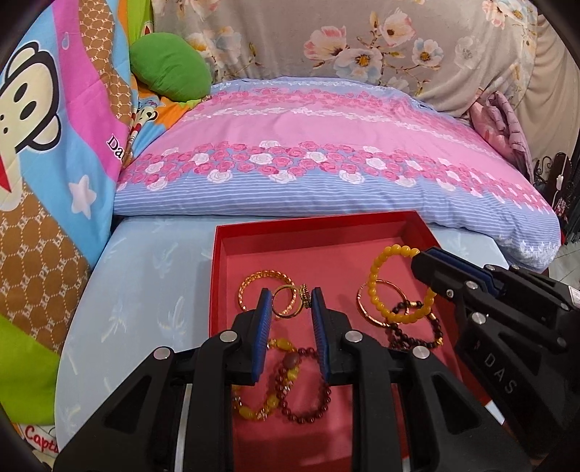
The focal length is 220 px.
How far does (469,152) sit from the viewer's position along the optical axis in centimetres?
48.7

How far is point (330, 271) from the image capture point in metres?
0.243

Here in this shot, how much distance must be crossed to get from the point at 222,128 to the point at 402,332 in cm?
48.5

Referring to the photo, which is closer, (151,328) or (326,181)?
(151,328)

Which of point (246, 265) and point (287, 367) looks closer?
point (287, 367)

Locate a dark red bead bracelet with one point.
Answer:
(308, 389)

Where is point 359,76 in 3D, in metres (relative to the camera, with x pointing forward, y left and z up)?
(0.779, -0.311, 0.713)

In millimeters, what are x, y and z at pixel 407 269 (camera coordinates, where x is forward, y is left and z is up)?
(245, -144, -42)

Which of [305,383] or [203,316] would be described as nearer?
[305,383]

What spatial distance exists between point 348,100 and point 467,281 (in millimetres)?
760

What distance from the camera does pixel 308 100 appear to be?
0.601 metres

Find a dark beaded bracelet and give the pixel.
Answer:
(417,334)

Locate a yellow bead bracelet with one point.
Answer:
(261, 407)

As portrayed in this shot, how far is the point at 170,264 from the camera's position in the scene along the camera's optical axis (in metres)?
0.247

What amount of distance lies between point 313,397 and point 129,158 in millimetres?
475

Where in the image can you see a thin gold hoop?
(366, 309)

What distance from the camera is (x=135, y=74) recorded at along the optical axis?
40.6 centimetres

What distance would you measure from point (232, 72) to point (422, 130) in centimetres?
78.8

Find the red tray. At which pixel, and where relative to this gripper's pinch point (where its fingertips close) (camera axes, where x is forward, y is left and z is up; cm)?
(319, 223), offset (10.8, -3.2, 4.8)

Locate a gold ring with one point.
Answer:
[286, 302]

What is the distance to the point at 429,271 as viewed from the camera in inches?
4.55

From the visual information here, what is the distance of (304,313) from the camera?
21.0 centimetres

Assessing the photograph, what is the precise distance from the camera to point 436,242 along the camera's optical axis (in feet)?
0.700
